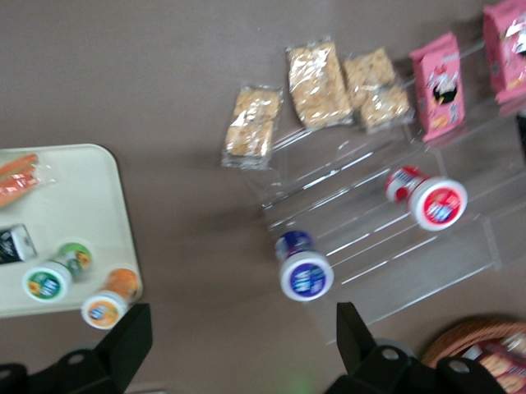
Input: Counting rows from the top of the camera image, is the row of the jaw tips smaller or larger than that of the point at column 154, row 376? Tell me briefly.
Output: The row number is smaller for the jaw tips.
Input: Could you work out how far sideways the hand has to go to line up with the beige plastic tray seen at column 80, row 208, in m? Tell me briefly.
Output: 0.274 m left.
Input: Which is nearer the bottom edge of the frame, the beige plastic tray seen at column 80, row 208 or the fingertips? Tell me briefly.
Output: The fingertips are nearer the bottom of the frame than the beige plastic tray seen at column 80, row 208.
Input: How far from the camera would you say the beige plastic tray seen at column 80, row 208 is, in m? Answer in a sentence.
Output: That's 0.478 m.
